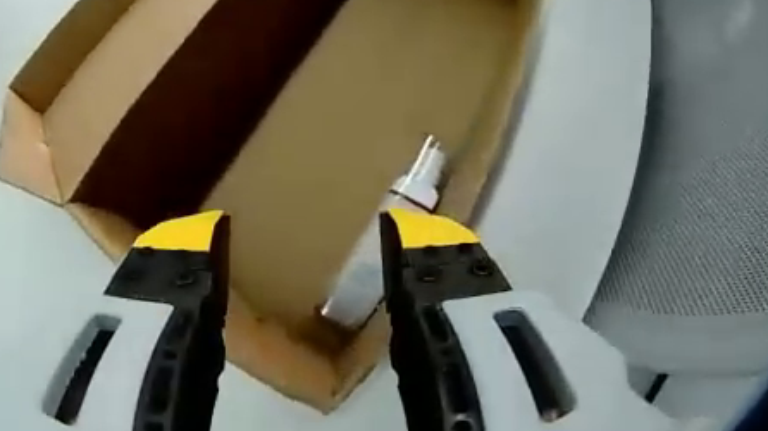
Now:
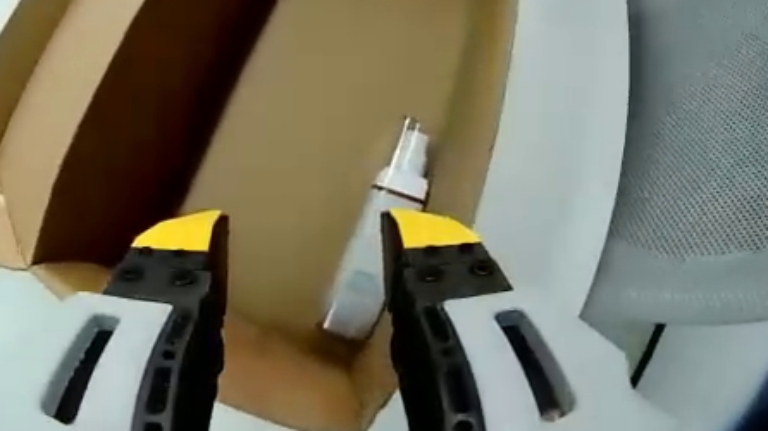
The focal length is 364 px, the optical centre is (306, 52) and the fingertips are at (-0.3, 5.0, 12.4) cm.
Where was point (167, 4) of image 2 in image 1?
[236, 7]
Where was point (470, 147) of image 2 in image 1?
[482, 167]
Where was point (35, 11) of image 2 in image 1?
out of view
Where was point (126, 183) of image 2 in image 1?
[170, 155]
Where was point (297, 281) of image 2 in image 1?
[305, 270]
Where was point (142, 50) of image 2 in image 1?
[201, 49]
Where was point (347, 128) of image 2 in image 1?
[375, 139]
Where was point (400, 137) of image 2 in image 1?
[421, 151]
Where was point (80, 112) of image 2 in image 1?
[137, 91]
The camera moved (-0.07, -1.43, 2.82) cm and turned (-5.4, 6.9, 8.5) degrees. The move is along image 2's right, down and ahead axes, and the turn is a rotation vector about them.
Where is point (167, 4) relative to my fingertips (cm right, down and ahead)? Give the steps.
Match in image 1: (236, 7)
Lens distortion: too large to triangulate
Depth ≈ 16.3 cm
Right of the camera ≈ -6.6 cm
Down from the camera ≈ -2.3 cm
From the fingertips = (right, down, depth) - fingertips = (-6.6, -2.3, 16.3) - (-0.3, 5.0, 12.4) = (-6.3, -7.3, 3.9) cm
If I closed now, would that point be between the fingertips? no
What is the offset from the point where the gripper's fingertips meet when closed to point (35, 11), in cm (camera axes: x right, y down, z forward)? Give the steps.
Match in image 1: out of view, so can't triangulate
Depth ≈ 22.1 cm
Right of the camera ≈ -20.9 cm
Down from the camera ≈ -3.2 cm
From the fingertips = (right, down, depth) - fingertips = (-20.9, -3.2, 22.1) - (-0.3, 5.0, 12.4) = (-20.6, -8.2, 9.7) cm
If I closed now, would that point be between the fingertips? no
